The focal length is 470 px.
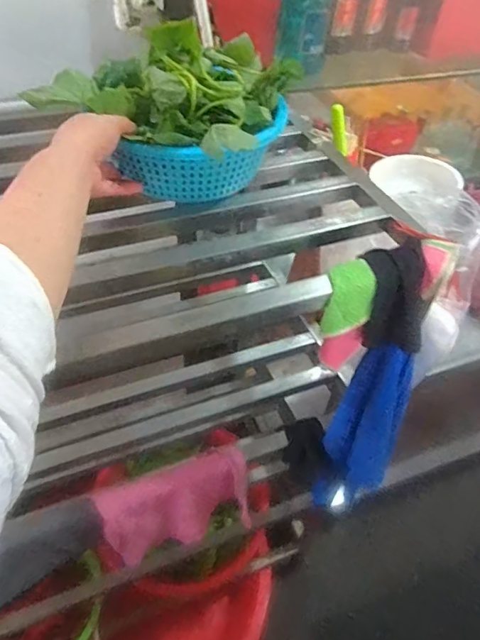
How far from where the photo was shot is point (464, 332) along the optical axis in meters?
1.02

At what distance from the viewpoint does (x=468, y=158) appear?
64.70 inches

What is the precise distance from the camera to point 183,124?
500mm

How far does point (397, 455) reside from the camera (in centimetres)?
152.6

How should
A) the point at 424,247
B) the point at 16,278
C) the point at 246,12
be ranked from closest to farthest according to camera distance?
the point at 16,278 < the point at 424,247 < the point at 246,12

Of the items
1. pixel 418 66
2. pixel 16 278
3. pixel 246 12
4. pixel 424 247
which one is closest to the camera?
pixel 16 278

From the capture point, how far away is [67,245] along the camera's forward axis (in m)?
0.38

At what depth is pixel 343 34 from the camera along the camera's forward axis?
1.30 m

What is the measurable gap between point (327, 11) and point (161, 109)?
829 mm

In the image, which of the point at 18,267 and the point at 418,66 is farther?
the point at 418,66

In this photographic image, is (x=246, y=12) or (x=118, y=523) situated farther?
(x=246, y=12)

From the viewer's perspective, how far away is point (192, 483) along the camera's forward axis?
0.69 meters

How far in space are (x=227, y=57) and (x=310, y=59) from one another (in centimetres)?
69.5

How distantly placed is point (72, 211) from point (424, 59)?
1.38m

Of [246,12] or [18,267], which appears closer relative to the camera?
[18,267]

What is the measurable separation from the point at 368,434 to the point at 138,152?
507mm

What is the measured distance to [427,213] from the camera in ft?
2.95

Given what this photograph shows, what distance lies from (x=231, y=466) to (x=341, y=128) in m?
0.76

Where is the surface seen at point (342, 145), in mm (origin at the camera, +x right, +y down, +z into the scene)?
(230, -391, 1064)

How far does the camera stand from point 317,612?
131.7 centimetres

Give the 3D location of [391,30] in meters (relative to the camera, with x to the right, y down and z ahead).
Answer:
(0.418, -0.798, 1.310)

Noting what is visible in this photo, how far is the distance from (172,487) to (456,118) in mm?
1587

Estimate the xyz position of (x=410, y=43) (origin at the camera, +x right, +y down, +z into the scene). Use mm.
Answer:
(481, -779, 1338)
